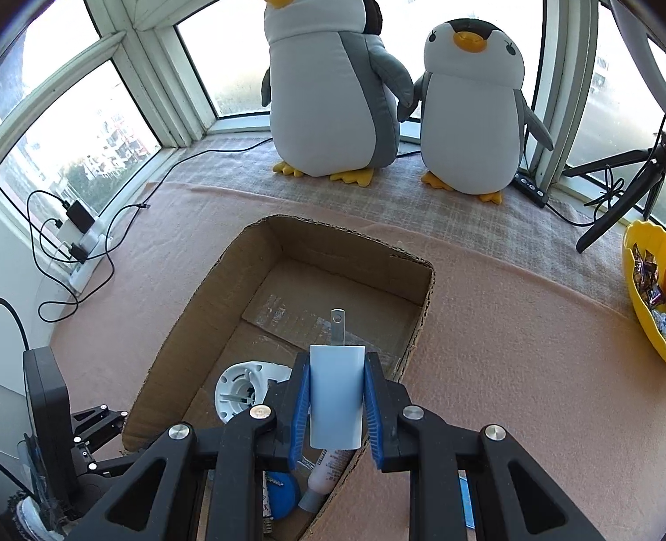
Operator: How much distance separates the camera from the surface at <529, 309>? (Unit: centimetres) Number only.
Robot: 20.8
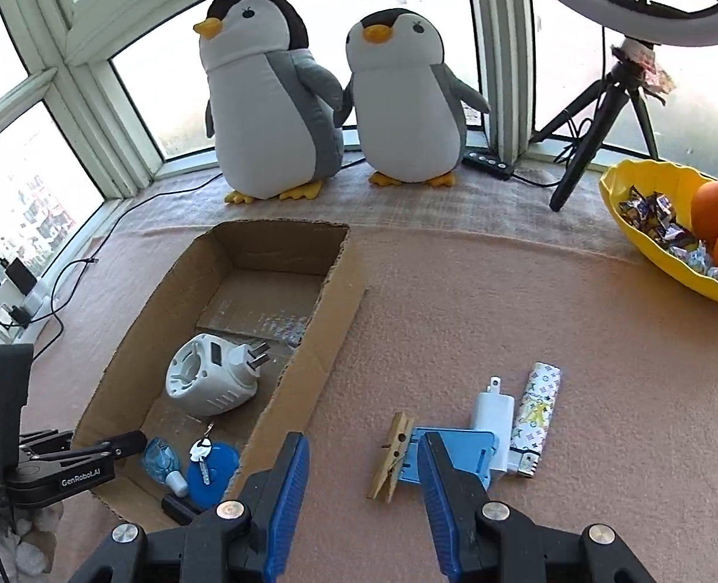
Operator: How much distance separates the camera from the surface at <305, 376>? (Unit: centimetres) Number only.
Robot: 22.7
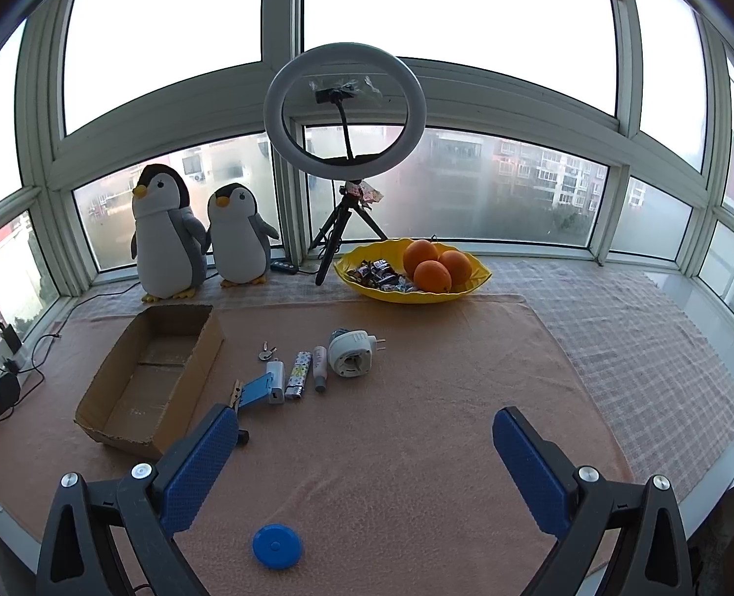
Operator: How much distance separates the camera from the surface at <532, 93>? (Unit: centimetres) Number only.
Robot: 48.0
